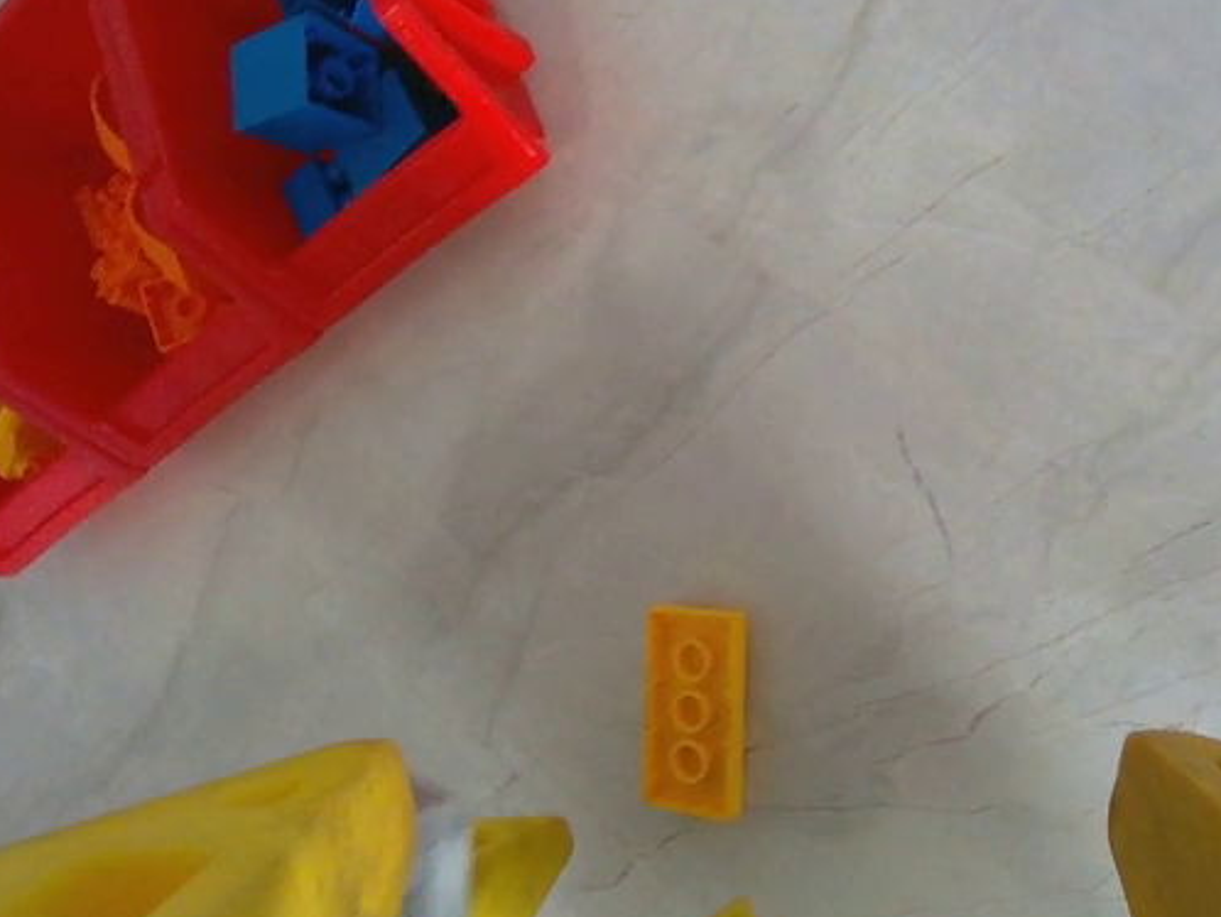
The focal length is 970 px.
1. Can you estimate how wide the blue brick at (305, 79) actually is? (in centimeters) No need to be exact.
5 cm
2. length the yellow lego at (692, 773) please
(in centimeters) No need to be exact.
7 cm
